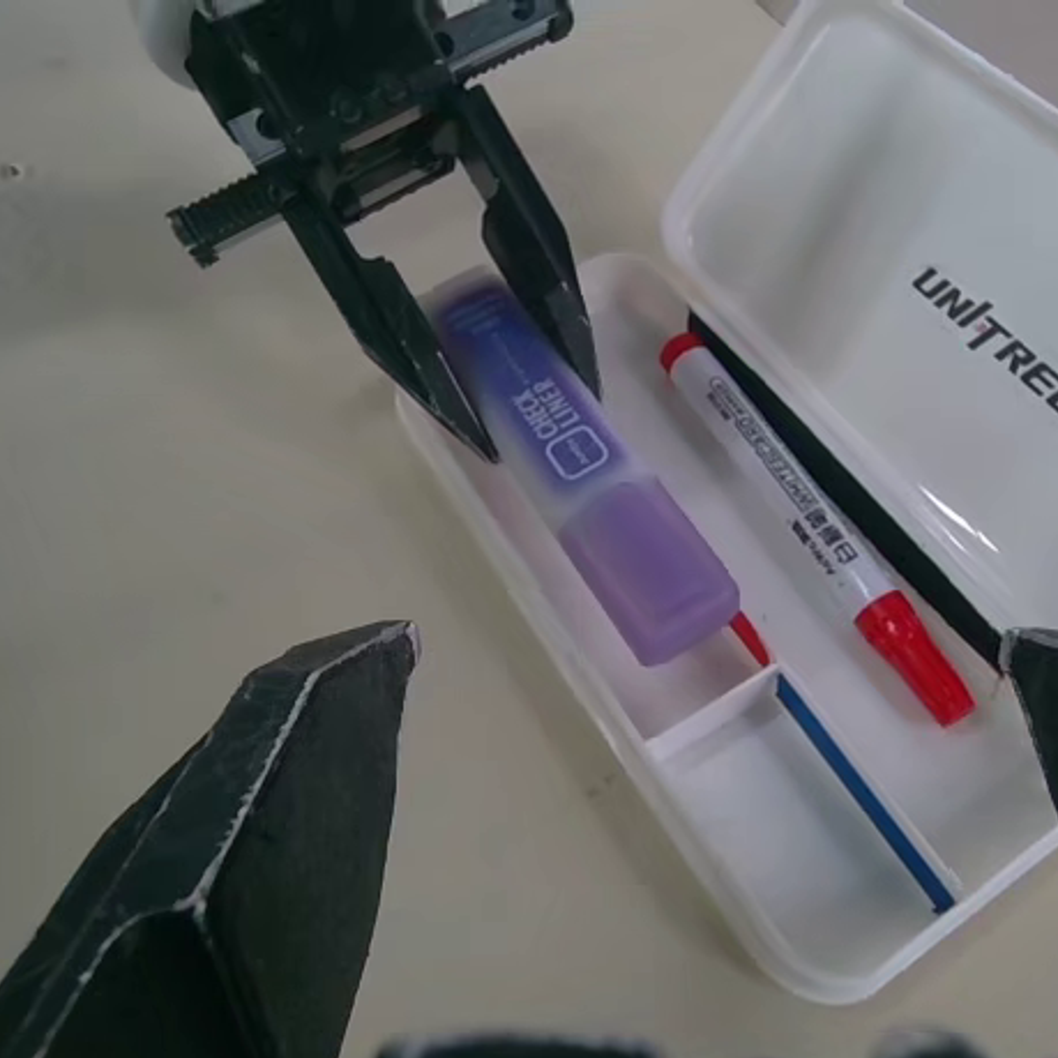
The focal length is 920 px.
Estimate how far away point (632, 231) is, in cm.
30.2
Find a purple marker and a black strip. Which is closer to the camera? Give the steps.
Purple marker: pixel (632, 542), depth ≈ 19.4 cm
Black strip: pixel (893, 542), depth ≈ 22.7 cm
Depths: 19.4 < 22.7
Closer: purple marker
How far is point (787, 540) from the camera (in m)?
0.23
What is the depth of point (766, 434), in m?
0.24
